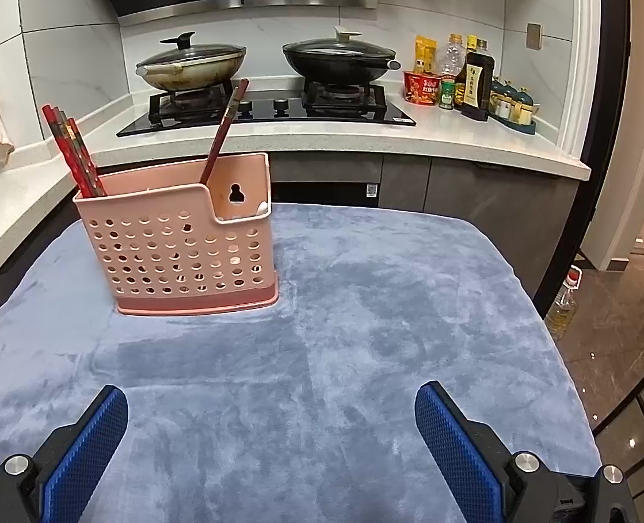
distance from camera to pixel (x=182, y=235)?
It's about 0.30 m away.
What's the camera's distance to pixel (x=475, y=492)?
I'd say 0.07 m.
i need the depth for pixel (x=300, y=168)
0.79 m from the camera.
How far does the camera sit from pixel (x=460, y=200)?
The depth is 0.86 m.
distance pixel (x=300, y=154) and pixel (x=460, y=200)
0.42 m or so.
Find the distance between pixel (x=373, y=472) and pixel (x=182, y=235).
The distance is about 0.25 m.
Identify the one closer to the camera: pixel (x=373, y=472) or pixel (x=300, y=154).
Pixel (x=373, y=472) is in front.
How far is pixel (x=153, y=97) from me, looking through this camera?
It's 0.85 m away.
